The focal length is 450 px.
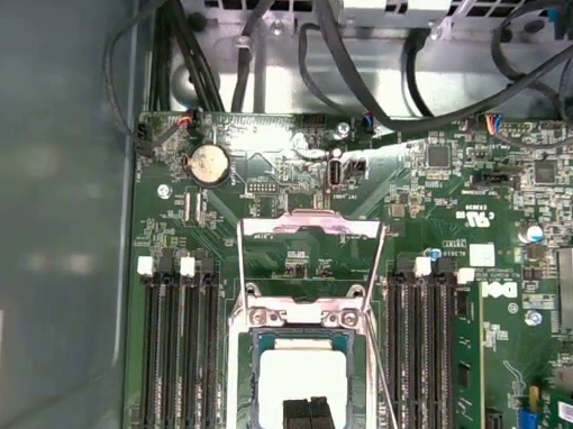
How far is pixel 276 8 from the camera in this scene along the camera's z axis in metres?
0.258

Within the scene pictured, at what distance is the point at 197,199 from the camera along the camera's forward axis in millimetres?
237

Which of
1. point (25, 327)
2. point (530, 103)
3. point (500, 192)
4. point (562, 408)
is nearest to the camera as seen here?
point (25, 327)

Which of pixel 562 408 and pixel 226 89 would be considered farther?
pixel 226 89

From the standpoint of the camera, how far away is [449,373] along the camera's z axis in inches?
8.69

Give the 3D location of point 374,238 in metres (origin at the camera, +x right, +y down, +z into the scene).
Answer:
(0.046, 0.013, 0.234)

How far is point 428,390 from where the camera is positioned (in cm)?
22.1

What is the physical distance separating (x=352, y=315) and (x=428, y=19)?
0.137 meters

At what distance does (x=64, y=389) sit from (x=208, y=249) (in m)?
0.094

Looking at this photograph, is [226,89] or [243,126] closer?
[243,126]

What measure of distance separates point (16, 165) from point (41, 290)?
0.141 feet

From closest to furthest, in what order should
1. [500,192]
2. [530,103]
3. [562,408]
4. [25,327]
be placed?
[25,327], [562,408], [500,192], [530,103]

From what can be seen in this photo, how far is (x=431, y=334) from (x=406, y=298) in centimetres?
2.2

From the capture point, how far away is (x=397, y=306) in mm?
228

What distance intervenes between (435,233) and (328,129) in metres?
0.079

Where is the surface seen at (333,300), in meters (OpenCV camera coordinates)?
(0.024, 0.044, 0.228)

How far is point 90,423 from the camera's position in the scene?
0.615 feet

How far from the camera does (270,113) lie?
24.5 cm

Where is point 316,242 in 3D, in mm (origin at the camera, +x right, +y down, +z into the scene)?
(16, 15, 235)

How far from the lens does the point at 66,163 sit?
168 mm

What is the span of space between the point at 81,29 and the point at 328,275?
0.517 ft

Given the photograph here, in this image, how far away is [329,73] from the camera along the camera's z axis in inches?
10.37

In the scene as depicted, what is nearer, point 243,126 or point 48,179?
point 48,179
